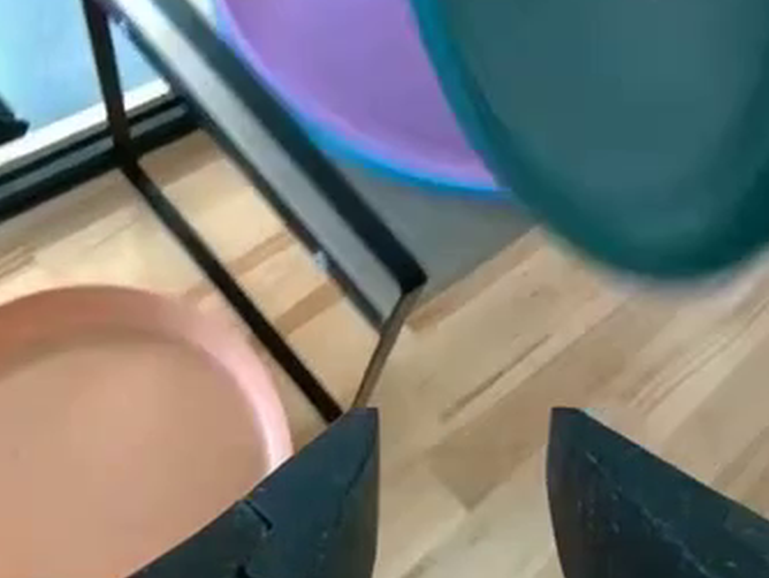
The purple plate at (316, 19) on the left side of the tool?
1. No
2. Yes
2
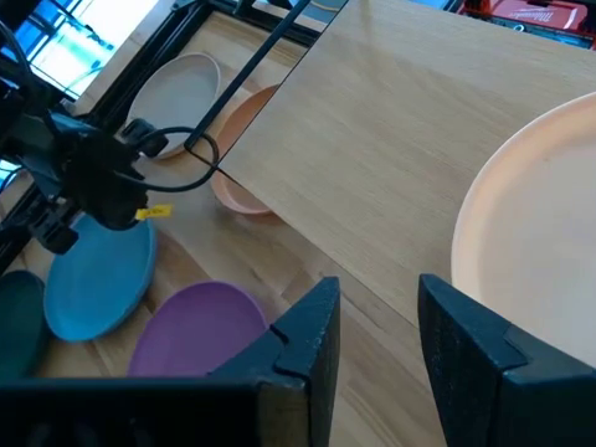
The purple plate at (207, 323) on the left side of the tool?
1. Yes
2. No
1
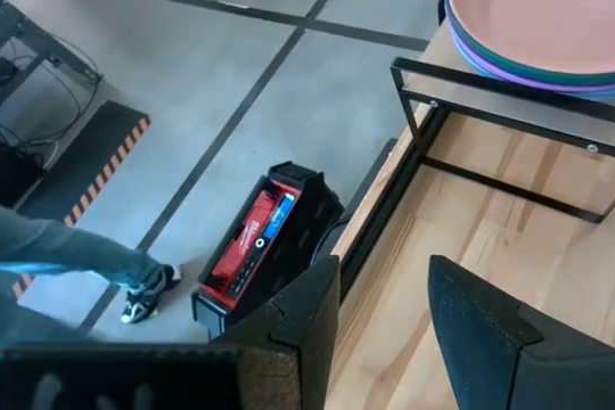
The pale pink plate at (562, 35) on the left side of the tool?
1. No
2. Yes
1
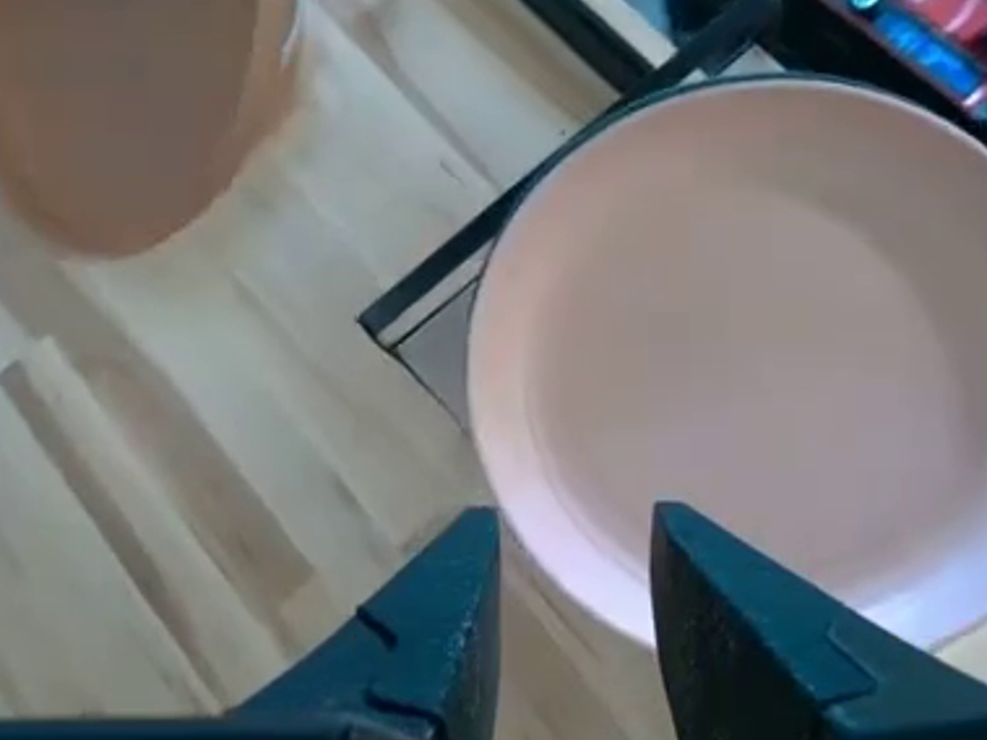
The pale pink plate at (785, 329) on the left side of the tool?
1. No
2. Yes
1
